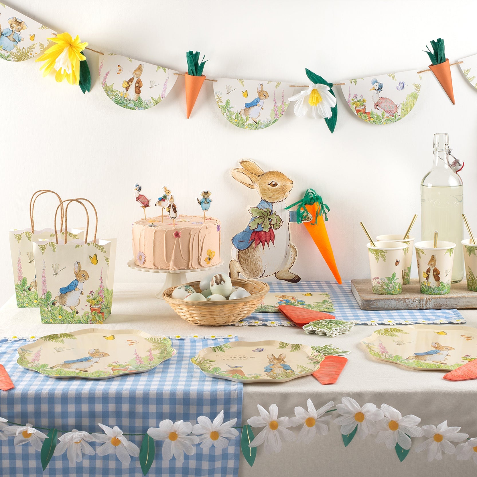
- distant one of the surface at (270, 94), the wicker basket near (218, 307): surface at (270, 94)
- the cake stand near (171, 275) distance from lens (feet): 5.2
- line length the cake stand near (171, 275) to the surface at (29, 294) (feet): 0.9
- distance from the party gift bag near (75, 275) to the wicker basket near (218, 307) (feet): 0.9
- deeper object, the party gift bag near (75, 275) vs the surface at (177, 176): surface at (177, 176)
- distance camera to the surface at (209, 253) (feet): 5.0
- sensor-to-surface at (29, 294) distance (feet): 5.0
